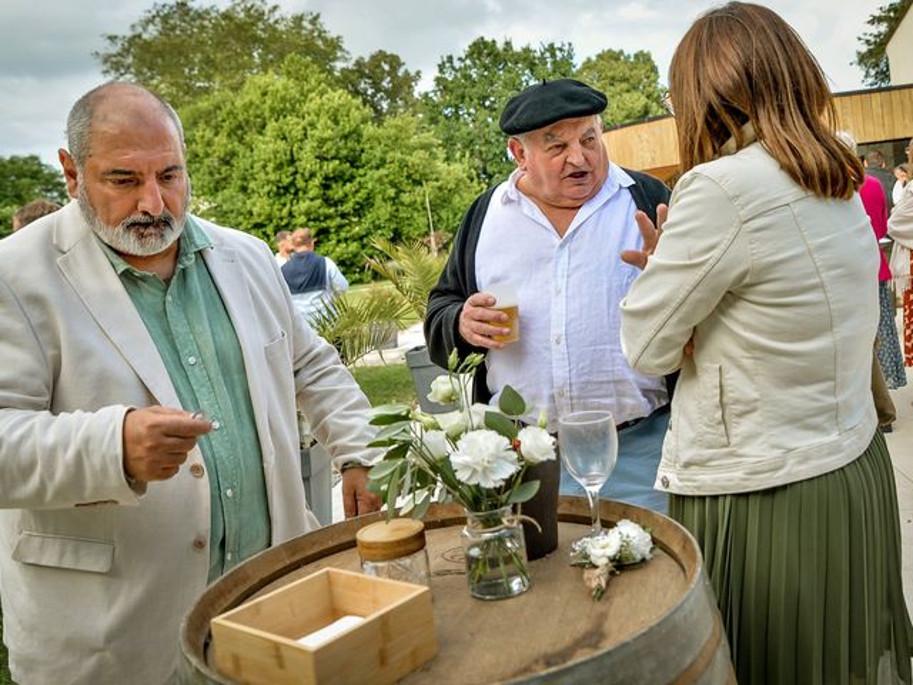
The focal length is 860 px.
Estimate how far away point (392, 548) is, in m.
1.406
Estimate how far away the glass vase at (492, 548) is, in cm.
141.8
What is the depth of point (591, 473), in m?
1.488
